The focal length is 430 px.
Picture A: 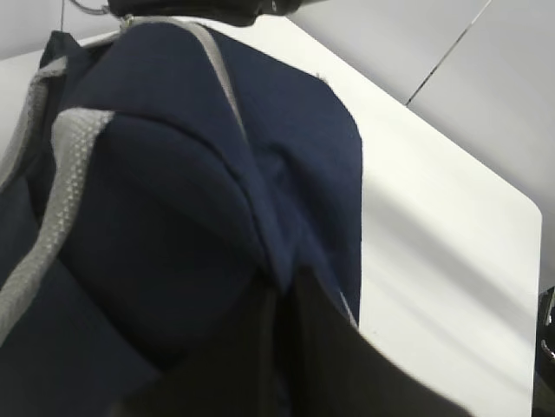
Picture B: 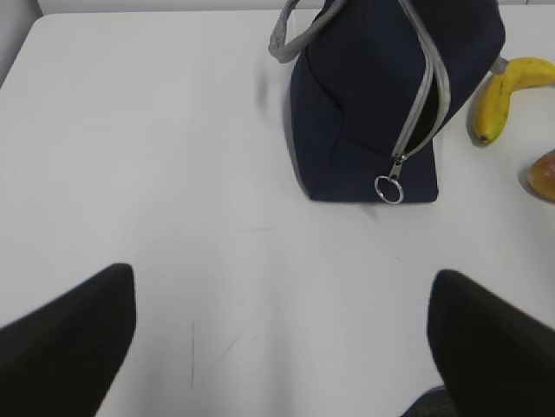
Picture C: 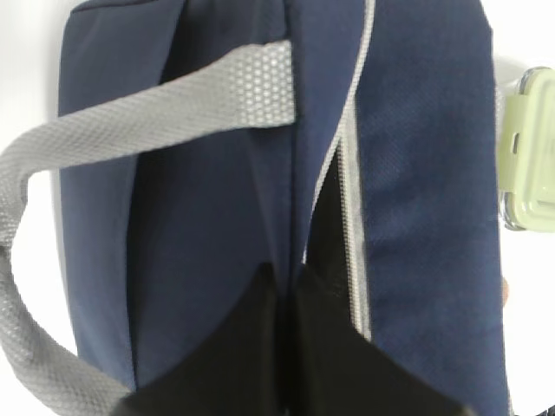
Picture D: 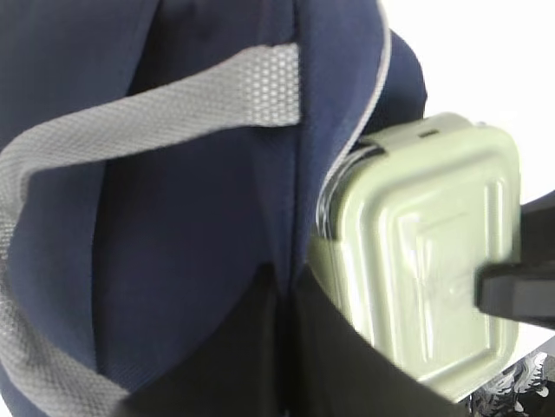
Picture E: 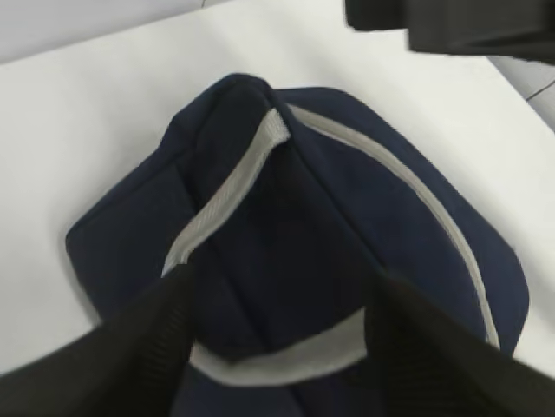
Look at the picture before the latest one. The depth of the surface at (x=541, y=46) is 578 mm.
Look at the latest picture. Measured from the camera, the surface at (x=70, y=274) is 329 mm away.
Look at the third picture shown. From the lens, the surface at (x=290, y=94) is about 96 mm away.
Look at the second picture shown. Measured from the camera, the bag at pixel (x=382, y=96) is 304 mm away.
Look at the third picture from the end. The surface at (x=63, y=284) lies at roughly 274 mm from the camera.
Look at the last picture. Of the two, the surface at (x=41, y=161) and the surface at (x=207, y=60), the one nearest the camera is the surface at (x=41, y=161).
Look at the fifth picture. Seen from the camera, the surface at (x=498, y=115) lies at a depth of 628 mm.
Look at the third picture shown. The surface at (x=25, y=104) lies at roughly 259 mm from the camera.
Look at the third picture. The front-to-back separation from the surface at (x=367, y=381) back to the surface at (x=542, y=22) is 377 mm.
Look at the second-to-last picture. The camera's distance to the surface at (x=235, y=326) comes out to 83 mm.
